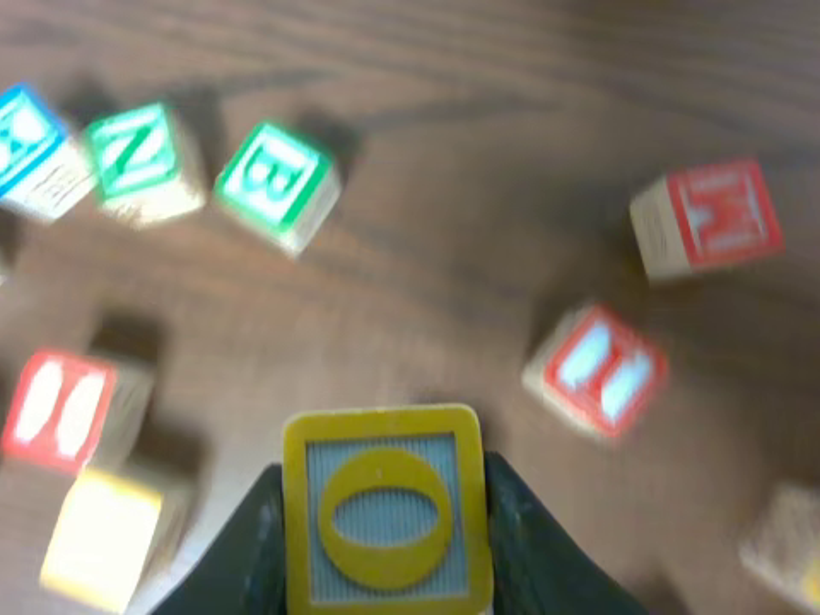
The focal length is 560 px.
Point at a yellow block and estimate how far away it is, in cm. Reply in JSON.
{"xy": [99, 545], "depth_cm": 17.3}
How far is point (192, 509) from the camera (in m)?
0.202
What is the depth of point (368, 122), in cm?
21.5
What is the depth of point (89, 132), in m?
0.190
